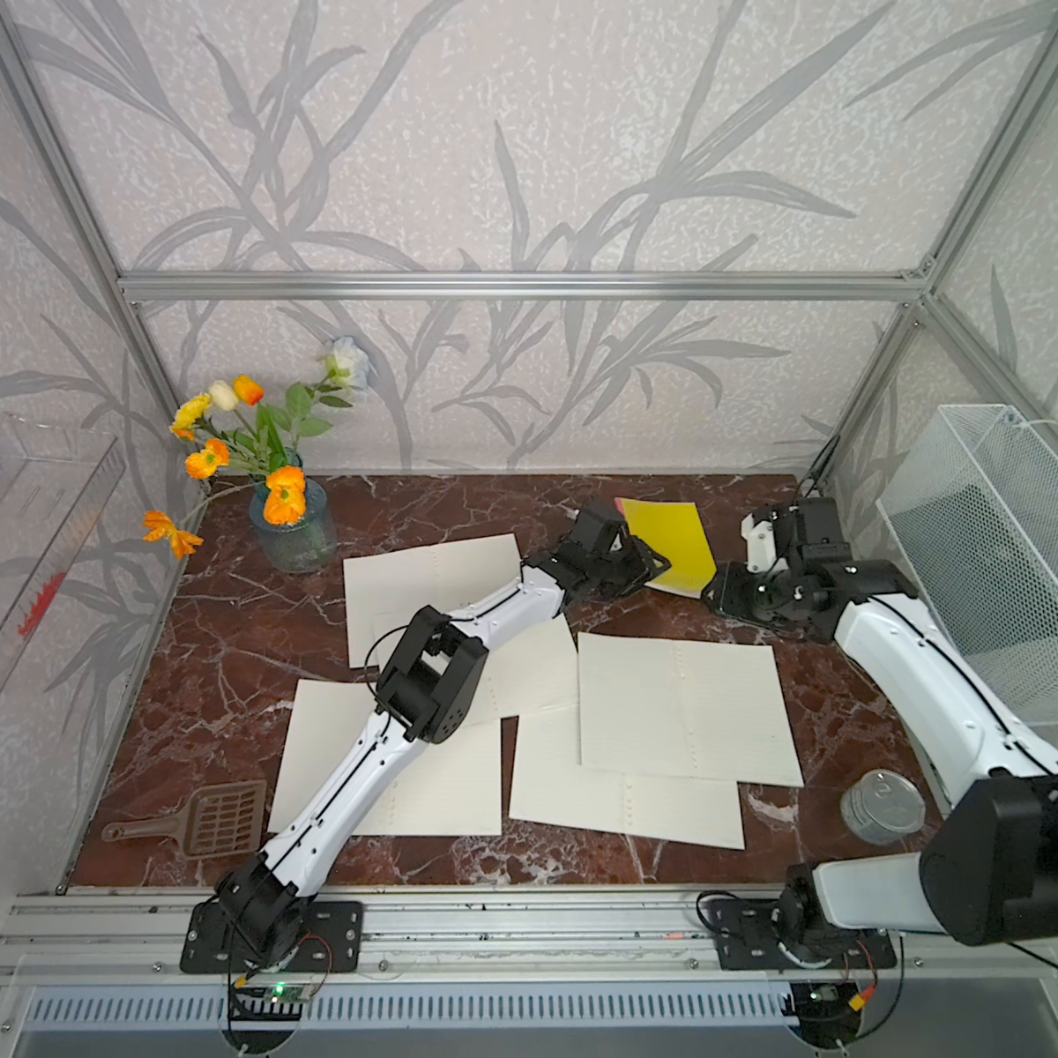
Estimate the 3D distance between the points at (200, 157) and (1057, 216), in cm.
106.2
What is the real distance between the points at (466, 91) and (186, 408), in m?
0.554
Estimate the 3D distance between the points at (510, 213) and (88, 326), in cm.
62.3
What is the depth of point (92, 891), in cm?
79.8
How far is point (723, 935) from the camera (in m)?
0.754
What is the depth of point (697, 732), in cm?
90.8
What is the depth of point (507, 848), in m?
0.815
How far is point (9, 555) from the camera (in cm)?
77.7
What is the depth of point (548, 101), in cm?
80.2
